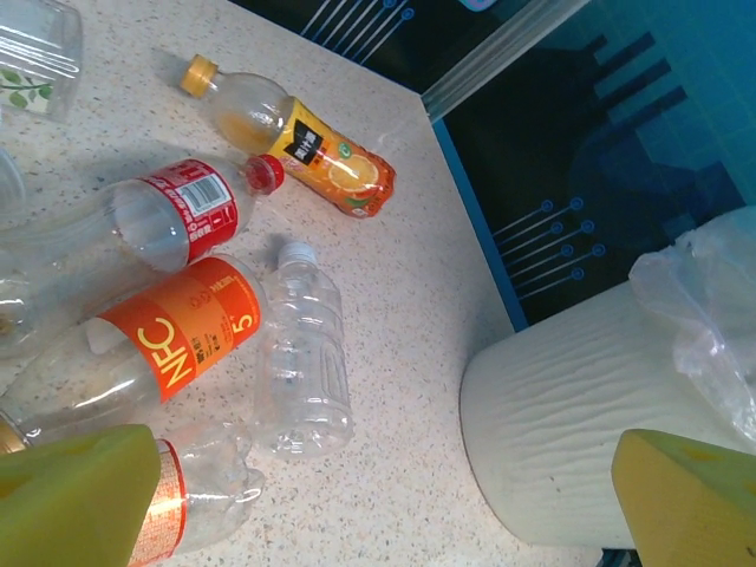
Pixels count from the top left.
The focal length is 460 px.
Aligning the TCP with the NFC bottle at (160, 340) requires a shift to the left.
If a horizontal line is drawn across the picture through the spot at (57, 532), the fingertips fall above it.
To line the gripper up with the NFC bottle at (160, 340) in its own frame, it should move 11.4 cm left and 5.9 cm down.
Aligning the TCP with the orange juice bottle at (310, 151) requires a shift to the left.
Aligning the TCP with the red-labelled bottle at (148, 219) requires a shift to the left.
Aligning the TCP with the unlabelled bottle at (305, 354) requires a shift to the left.
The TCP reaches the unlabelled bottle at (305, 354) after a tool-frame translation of 5.0 cm left, 9.9 cm down and 16.9 cm forward.
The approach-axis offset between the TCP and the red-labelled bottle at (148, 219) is 17.6 cm.
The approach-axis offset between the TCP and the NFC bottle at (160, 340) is 12.4 cm.
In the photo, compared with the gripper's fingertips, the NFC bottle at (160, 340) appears higher.
